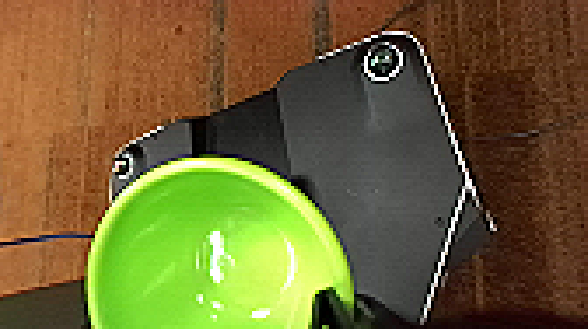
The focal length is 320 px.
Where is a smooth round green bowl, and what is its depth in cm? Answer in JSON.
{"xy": [215, 257], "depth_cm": 16.4}
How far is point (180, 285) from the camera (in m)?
0.16
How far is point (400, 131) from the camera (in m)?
0.43
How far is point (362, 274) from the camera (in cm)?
41.6
